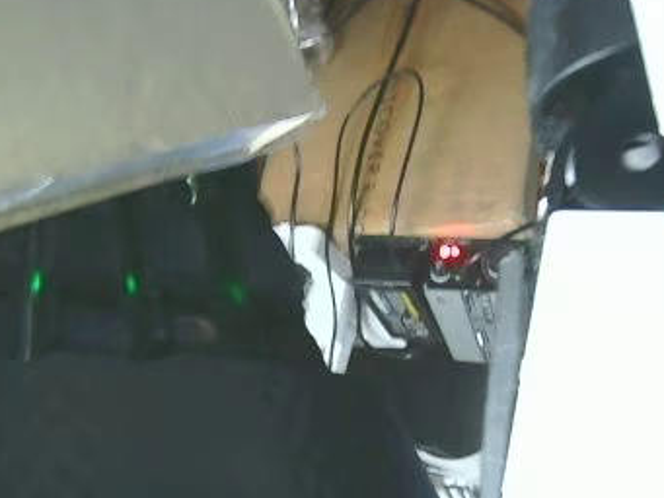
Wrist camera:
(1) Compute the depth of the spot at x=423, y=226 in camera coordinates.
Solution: 0.598 m
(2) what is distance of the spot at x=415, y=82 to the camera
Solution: 0.667 m
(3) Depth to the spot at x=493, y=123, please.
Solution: 0.607 m
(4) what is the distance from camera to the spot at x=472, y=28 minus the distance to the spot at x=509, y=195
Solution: 0.097 m
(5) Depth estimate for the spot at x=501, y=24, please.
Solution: 0.659 m
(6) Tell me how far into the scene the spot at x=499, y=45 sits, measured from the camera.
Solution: 0.647 m
